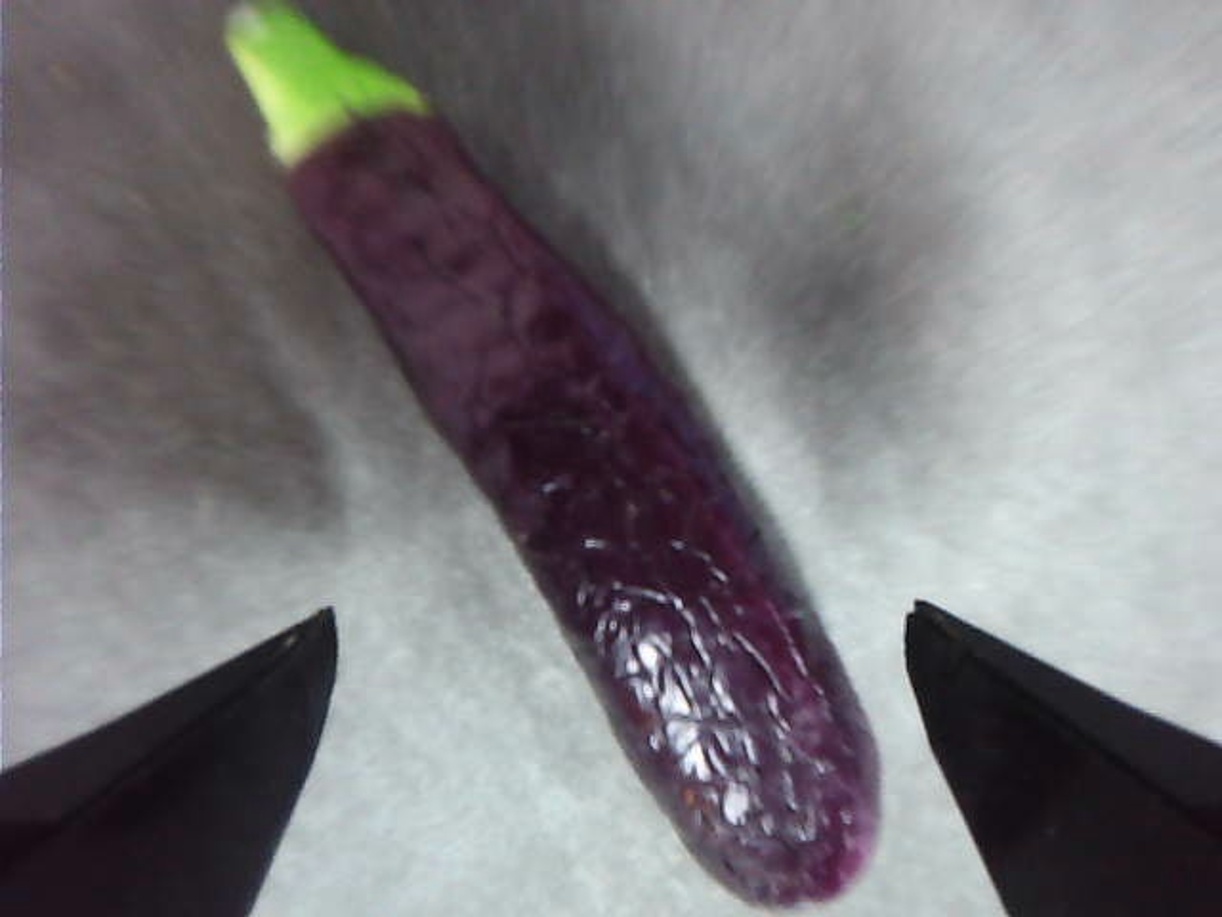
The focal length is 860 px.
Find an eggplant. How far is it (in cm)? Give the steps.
Location: (611, 556)
Opposite edges: (480, 486), (665, 375)
Span in the image = sqrt((665 - 480)^2 + (486 - 375)^2) = 216 px
True span ≈ 3.3 cm
Distance from the camera = focal length * true span / span in the image = 860 * 3.3 / 216 = 13.1 cm
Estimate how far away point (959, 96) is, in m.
0.151
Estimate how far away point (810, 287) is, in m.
0.154
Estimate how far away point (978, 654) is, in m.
0.112
